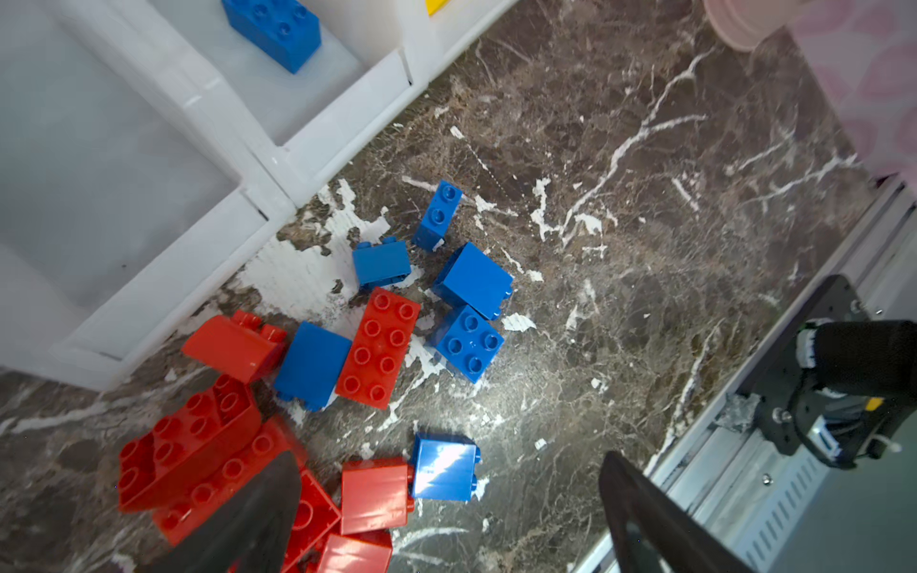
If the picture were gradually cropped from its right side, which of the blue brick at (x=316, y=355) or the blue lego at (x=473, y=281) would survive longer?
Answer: the blue brick
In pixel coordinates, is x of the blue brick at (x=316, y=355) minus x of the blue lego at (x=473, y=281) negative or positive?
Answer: negative
